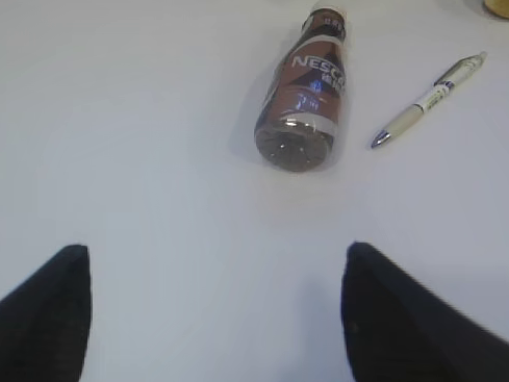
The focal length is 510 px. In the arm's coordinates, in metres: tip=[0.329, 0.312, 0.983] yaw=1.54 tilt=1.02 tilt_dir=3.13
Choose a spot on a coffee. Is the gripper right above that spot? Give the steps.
Coffee: pixel (303, 90)
Spot straight below the gripper: below the image
Offset right in the image ~ 0.060 m
Offset up in the image ~ 0.208 m
Image right, in the arm's axes = (cos(yaw), sin(yaw)) = (cos(1.54), sin(1.54)) = (0.031, 1.000)
Image up, in the arm's axes = (-sin(yaw), cos(yaw)) = (-1.000, 0.031)
Move = offset right * image right + offset up * image up = 0.060 * (0.031, 1.000) + 0.208 * (-1.000, 0.031) = (-0.206, 0.066) m
Goal = tip + move = (0.329, 0.312) + (-0.206, 0.066) = (0.123, 0.378) m
Distance to move = sqrt((-0.206)**2 + 0.066**2) = 0.216 m
Lined up (within 0.02 m)? 0.216 >= 0.02, so no
